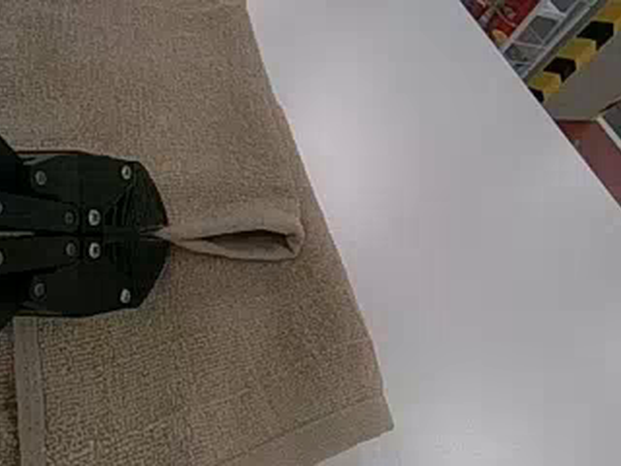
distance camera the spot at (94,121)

About 237 mm.

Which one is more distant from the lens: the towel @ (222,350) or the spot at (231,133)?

The spot at (231,133) is farther.

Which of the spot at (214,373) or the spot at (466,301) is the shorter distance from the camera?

That's the spot at (214,373).

